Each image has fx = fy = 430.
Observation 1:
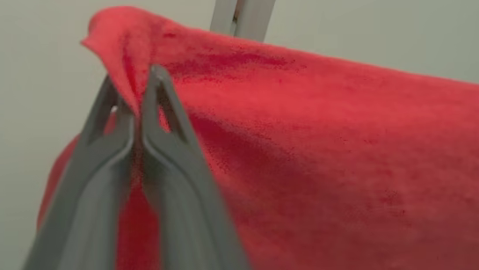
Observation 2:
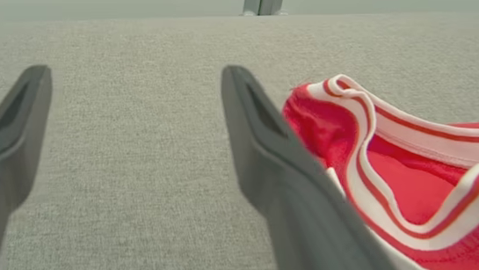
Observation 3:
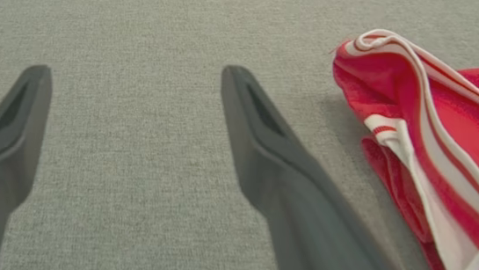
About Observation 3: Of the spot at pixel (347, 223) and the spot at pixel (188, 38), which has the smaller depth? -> spot at pixel (347, 223)
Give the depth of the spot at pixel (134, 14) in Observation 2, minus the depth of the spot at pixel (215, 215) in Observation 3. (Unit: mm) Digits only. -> 523
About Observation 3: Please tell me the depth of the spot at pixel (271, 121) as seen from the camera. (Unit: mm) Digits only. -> 95
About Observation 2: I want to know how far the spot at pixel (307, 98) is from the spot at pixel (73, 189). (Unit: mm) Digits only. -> 146
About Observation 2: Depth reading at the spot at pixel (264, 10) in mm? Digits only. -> 825
